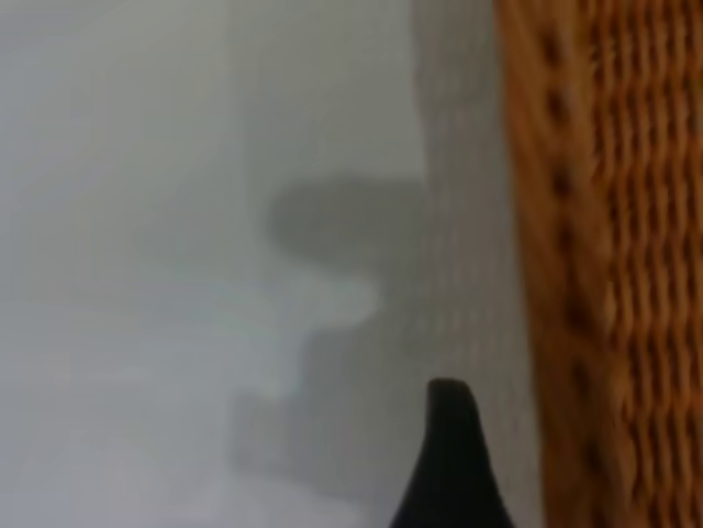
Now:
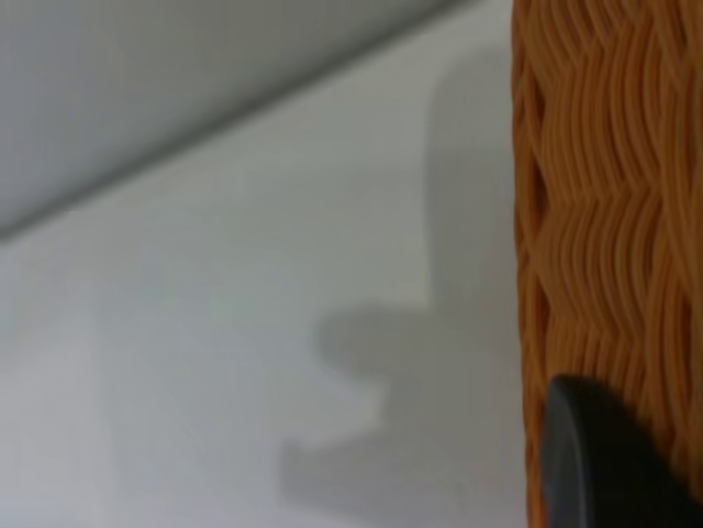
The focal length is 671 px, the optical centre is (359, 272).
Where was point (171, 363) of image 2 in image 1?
[22, 163]
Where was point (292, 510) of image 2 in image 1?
[199, 357]
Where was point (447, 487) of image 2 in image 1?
[406, 324]
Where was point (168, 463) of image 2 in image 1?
[26, 298]
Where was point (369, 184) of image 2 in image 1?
out of view
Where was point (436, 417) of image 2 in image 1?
[393, 233]
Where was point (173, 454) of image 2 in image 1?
[31, 287]
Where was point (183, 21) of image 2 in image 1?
out of view
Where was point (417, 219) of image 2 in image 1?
out of view
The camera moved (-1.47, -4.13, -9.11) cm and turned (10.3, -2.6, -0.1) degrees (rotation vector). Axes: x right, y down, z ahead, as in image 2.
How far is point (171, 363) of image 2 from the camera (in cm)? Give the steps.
Same point in image 1: (22, 163)
Lens distortion: small
Without the rotation = (22, 163) rotated by (-10.3, 2.6, 0.1) degrees = (63, 285)
Parallax in x = 63 − 171 = -108 px
Pixels from centre = 63 − 359 = -296 px
Depth = (focal length × move right − pixels from centre × move ahead) / parallax = (671 × (-1.47) − (-296) × (-9.11)) / (-108) = (-986.37 − 2696.56) / (-108) = -3682.93 / (-108) = 34.1 cm
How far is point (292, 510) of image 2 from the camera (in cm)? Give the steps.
Same point in image 1: (199, 357)
Lens distortion: small
Without the rotation = (199, 357) rotated by (-10.3, 2.6, 0.1) degrees = (225, 482)
Parallax in x = 225 − 292 = -67 px
Pixels from centre = 225 − 359 = -134 px
Depth = (focal length × move right − pixels from centre × move ahead) / parallax = (671 × (-1.47) − (-134) × (-9.11)) / (-67) = (-986.37 − 1220.74) / (-67) = -2207.11 / (-67) = 32.9 cm
